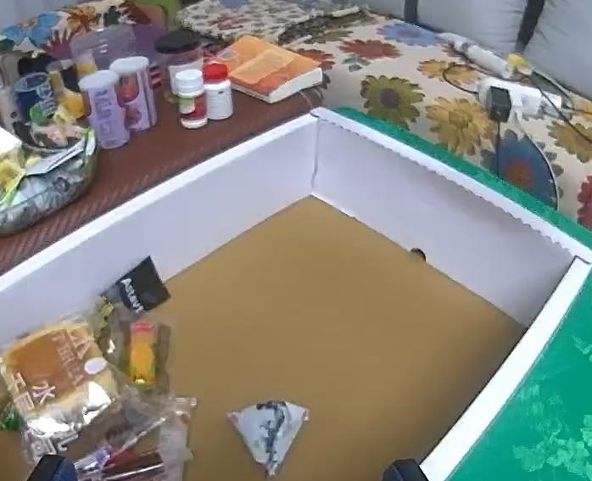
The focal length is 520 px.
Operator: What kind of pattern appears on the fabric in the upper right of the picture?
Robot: A colourful floral pattern.
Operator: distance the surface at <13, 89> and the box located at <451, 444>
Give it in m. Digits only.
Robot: 0.888
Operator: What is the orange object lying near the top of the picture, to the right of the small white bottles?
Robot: It is a book with an orange cover.
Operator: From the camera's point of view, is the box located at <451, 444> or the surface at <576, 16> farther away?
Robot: surface at <576, 16>
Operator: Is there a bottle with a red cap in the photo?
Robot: Yes, there is.
